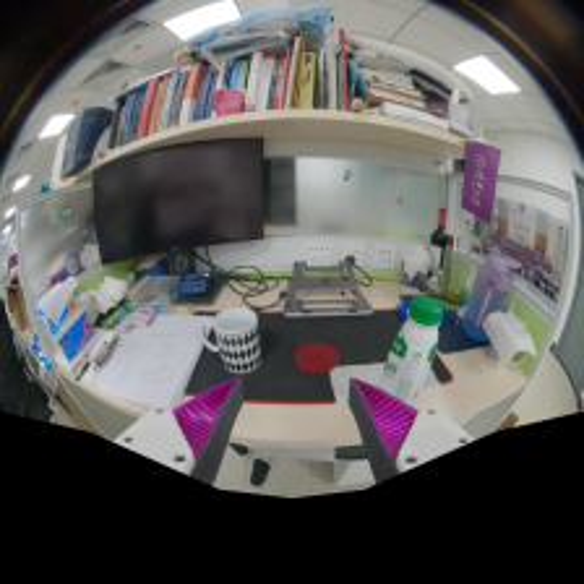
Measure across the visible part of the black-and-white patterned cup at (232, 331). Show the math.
True span ≈ 11.6 cm
Edges: (232, 308), (232, 371)
Apparent span = 371 − 308 = 63 px
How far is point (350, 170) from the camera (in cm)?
65.7
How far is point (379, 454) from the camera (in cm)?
7.2
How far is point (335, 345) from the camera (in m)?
0.467
